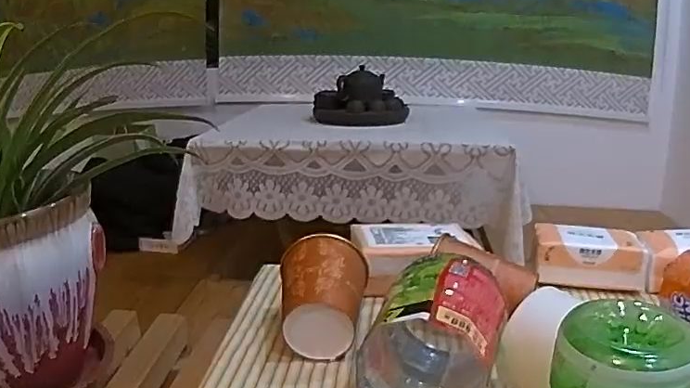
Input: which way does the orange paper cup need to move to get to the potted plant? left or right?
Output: Left
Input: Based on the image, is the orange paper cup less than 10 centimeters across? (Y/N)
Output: Y
